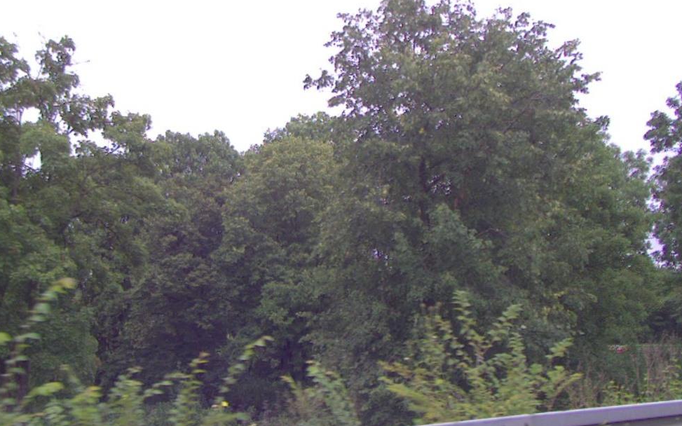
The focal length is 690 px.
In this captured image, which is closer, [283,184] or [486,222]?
[486,222]

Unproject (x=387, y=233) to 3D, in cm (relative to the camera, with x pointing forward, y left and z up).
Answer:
(1133, -71, -33)

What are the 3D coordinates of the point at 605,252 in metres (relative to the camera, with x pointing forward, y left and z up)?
(20.52, -7.15, -1.13)

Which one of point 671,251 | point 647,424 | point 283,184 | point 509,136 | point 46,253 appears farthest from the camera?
point 283,184

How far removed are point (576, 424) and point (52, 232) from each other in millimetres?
15803

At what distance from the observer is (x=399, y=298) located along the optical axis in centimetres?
1195

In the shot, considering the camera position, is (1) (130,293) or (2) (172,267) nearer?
(2) (172,267)

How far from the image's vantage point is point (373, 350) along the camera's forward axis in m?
12.1

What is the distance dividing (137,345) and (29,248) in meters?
20.5

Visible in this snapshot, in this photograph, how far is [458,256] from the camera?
1105 cm

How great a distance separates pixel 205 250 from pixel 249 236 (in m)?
2.35

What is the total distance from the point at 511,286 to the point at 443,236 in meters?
1.31

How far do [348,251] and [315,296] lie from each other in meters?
18.2

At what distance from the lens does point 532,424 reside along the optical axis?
473 centimetres

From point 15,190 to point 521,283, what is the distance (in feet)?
43.2

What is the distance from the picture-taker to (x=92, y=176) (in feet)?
69.0

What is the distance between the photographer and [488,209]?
11538mm

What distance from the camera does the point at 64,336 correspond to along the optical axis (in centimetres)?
1625

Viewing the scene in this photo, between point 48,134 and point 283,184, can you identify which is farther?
point 283,184

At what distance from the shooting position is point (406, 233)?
1232cm

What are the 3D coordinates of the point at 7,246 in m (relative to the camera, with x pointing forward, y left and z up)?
(16.70, 8.55, -0.75)

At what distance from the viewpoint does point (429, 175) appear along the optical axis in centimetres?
1293

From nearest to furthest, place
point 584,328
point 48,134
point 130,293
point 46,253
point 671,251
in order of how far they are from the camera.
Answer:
point 46,253
point 48,134
point 584,328
point 671,251
point 130,293
